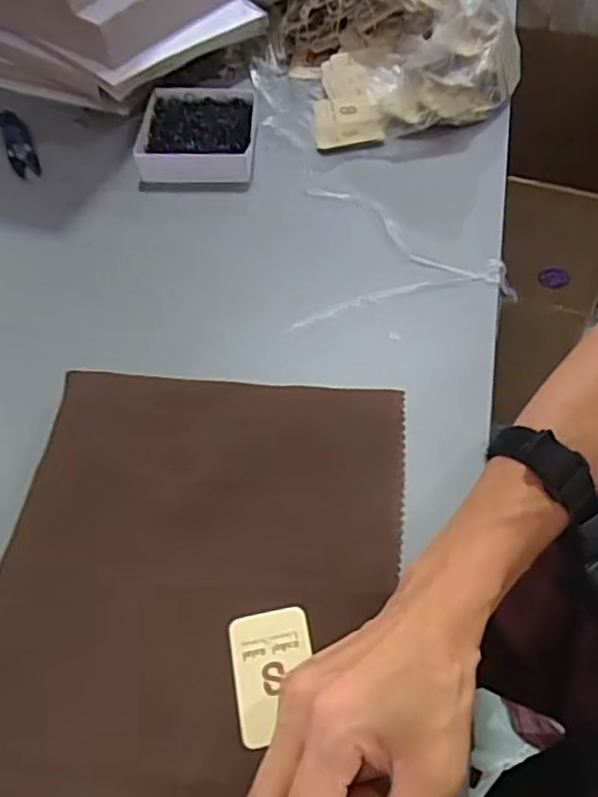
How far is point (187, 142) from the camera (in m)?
0.606
